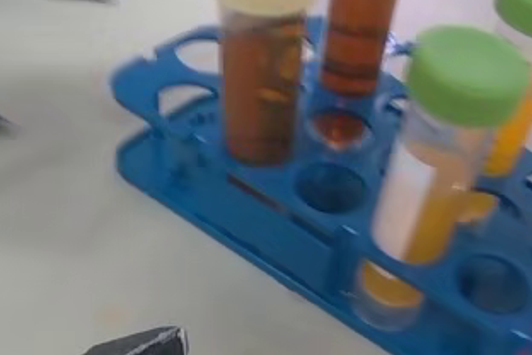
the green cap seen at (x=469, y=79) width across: 3.2 centimeters
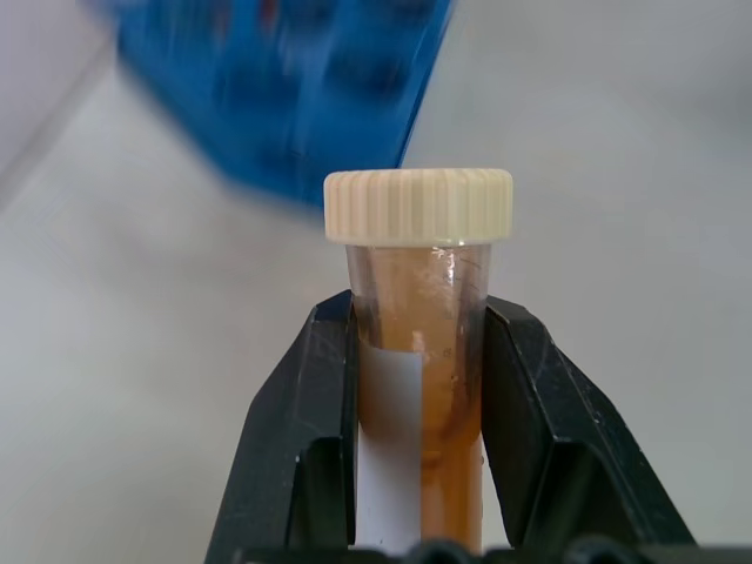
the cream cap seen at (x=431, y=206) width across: 1.3 centimeters
